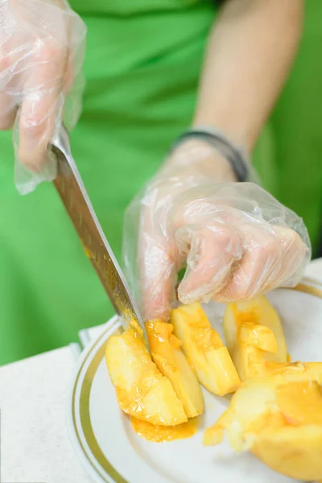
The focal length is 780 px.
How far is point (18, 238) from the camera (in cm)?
63.7
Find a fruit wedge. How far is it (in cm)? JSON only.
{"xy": [175, 366], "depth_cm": 46.7}
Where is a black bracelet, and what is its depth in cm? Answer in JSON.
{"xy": [220, 148], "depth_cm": 60.6}
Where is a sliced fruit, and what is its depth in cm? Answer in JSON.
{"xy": [141, 382], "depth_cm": 45.3}
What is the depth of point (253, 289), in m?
0.469
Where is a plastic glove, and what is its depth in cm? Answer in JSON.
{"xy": [208, 236], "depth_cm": 47.0}
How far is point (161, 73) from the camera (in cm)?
63.3
